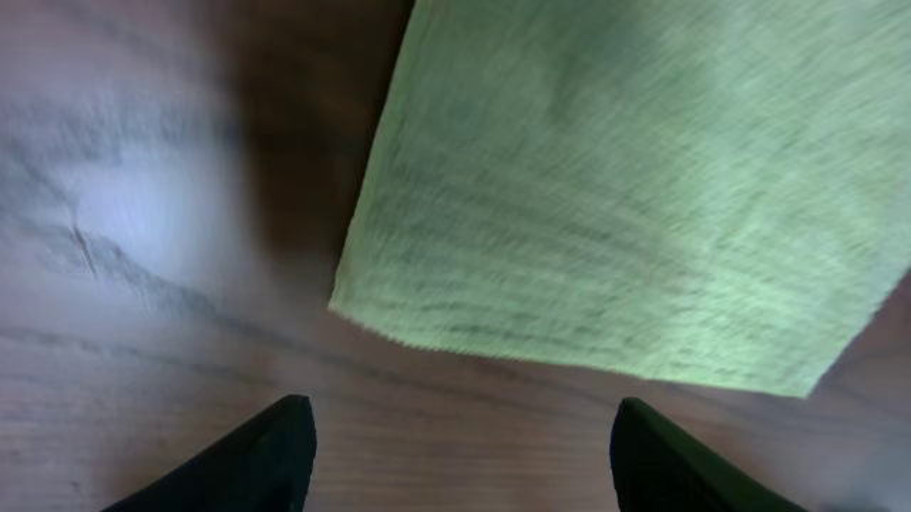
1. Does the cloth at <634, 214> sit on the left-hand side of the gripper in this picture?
No
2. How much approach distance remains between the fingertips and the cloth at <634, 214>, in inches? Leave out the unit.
3
